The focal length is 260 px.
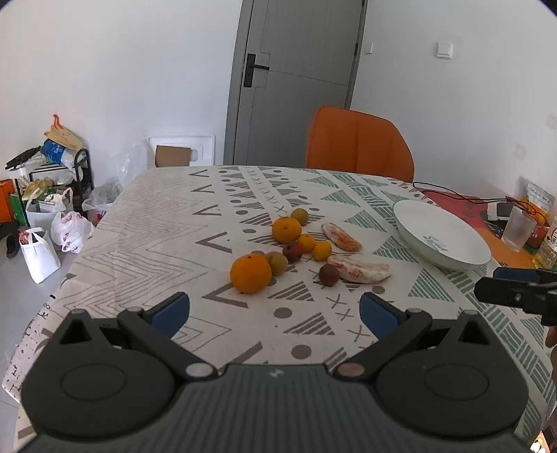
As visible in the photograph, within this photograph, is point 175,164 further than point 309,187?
Yes

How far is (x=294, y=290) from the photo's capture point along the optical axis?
277 mm

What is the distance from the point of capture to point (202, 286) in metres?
0.259

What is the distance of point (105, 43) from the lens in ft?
3.438

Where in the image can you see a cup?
(518, 231)

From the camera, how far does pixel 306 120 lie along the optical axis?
1726 millimetres

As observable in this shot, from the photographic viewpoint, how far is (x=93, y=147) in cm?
140.2

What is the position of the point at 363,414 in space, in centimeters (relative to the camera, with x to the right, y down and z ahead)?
(1.9, 3.8, 4.3)

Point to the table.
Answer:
(157, 223)

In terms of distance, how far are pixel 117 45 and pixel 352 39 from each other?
1630 millimetres

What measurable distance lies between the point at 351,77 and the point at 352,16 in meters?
0.505

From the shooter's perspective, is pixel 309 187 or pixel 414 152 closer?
pixel 309 187

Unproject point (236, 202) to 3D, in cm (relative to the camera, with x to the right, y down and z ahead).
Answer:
(-6.5, -4.9, 42.5)

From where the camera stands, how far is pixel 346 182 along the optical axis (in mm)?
584

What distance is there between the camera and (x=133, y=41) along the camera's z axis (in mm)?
1118

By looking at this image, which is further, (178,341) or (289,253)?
(289,253)

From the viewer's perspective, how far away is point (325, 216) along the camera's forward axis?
42.2 cm

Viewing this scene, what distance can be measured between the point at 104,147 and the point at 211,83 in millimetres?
857

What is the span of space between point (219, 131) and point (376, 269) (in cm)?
160.0
